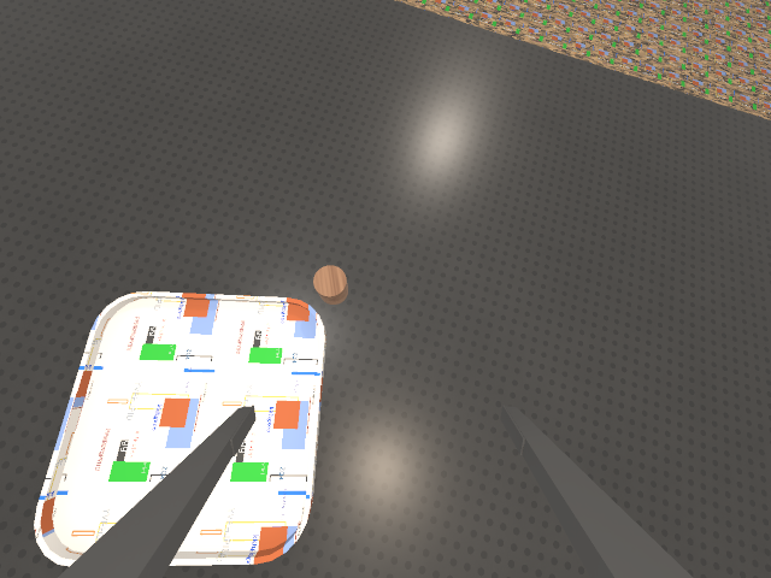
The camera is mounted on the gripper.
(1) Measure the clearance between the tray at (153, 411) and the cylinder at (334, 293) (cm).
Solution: 1.1
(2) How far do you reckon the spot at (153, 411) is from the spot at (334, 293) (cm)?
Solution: 16.3
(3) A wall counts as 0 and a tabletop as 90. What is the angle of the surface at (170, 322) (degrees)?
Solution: 90
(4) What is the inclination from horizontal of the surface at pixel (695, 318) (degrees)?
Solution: 0
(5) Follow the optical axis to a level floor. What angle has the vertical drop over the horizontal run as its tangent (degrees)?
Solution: 74
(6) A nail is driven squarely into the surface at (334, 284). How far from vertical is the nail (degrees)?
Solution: 0
